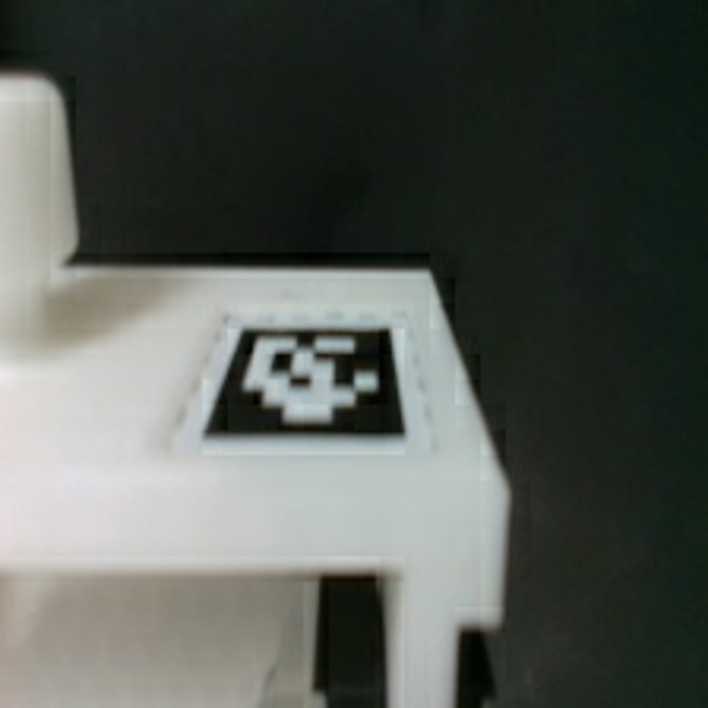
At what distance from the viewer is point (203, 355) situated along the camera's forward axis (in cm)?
6.2

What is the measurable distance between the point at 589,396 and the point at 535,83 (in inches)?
1.99

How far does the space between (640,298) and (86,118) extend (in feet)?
0.476

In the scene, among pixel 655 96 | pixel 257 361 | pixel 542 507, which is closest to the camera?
pixel 257 361

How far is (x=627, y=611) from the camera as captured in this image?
15.0 cm

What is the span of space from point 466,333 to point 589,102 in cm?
4.4

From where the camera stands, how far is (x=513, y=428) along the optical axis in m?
0.140

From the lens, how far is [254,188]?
12.9 centimetres

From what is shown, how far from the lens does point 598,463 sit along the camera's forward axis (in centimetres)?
14.2

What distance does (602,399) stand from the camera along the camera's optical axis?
138 millimetres

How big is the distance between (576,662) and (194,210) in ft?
0.441

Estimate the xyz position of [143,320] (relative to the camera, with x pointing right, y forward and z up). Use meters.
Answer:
(-0.030, 0.069, 0.002)

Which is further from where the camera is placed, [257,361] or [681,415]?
[681,415]

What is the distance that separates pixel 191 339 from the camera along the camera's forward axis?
0.065 metres

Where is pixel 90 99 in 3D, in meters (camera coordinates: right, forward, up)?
(-0.067, 0.125, 0.035)

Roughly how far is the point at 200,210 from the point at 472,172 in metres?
0.070

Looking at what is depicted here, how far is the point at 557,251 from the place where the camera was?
0.131 metres

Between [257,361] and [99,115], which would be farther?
[99,115]

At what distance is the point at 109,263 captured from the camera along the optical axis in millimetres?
132

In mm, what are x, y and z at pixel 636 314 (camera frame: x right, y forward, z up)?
(74, 134, 5)

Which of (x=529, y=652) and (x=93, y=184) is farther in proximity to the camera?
(x=529, y=652)

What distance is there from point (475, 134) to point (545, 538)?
69 millimetres

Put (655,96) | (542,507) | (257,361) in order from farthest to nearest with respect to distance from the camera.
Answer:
1. (542,507)
2. (655,96)
3. (257,361)
